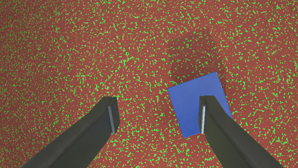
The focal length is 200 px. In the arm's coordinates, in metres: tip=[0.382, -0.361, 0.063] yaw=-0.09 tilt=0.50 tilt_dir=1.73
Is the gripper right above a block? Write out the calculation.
Block: pixel (190, 101)
Spot straight below the gripper: (174, 109)
Error right in the image ≈ 0.017 m
Error up in the image ≈ 0.008 m
Image right, in the arm's axes = (cos(yaw), sin(yaw)) = (cos(-0.09), sin(-0.09)) = (0.996, -0.090)
Image up, in the arm's axes = (-sin(yaw), cos(yaw)) = (0.090, 0.996)
Move = error right * image right + error up * image up = 0.017 * (0.996, -0.090) + 0.008 * (0.090, 0.996) = (0.018, 0.006) m
Goal = tip + move = (0.382, -0.361) + (0.018, 0.006) = (0.400, -0.355) m
Distance to move = sqrt(0.018^2 + 0.006^2) = 0.019 m
Lined up (within 0.02 m)? 0.019 < 0.02, so yes
